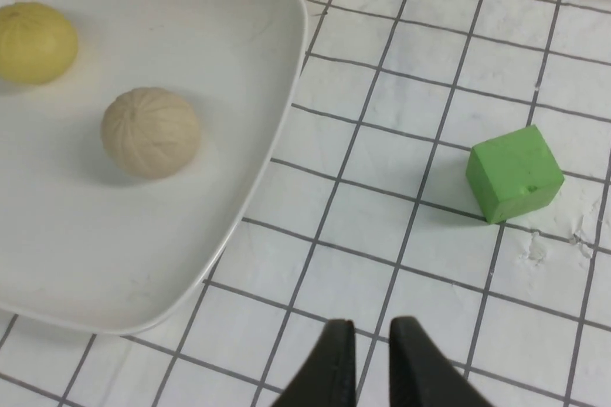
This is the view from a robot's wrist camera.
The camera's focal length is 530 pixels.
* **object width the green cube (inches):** 1.8
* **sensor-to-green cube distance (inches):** 10.4
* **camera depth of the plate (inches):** 11.6
